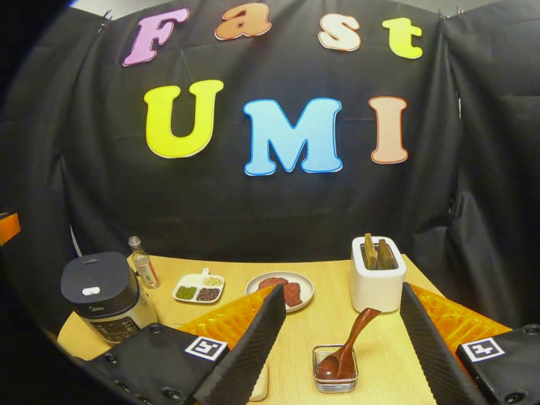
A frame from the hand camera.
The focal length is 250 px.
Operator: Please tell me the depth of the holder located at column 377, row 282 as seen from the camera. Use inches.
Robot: Looks like 19.1in.
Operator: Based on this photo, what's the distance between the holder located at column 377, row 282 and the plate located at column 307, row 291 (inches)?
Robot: About 9.2in apart.
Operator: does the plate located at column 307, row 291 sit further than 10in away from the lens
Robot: Yes
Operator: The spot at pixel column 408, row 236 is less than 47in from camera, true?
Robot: Yes
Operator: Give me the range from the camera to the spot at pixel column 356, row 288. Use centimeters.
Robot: Around 52.3cm.
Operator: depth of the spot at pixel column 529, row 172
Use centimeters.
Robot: It's about 44.9cm away.
